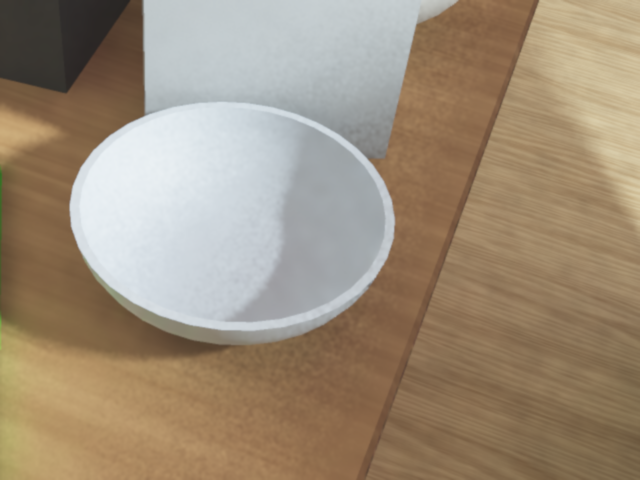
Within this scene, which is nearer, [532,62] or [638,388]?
[638,388]

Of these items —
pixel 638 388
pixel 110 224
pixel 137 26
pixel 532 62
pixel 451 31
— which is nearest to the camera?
pixel 110 224

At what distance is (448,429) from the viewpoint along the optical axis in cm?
105.3

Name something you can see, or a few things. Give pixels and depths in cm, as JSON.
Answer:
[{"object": "bowl", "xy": [231, 222], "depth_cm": 33.8}]

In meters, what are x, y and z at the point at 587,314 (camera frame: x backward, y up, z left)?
(-1.200, -0.096, -0.344)

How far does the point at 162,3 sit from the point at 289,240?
0.303 ft

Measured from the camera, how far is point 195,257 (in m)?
0.32

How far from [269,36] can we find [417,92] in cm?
10.6

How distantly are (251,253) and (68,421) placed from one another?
3.42 inches

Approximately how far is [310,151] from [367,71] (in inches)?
1.43

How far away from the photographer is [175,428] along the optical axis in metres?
0.28

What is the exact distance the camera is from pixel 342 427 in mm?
289

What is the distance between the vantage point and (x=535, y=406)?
3.576 ft

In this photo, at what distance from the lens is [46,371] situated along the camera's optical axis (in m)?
0.29

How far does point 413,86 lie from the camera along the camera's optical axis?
416 mm

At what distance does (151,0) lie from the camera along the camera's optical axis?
0.31 meters

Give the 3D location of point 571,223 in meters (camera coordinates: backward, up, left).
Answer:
(-1.316, 0.023, -0.354)

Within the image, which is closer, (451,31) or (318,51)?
(318,51)
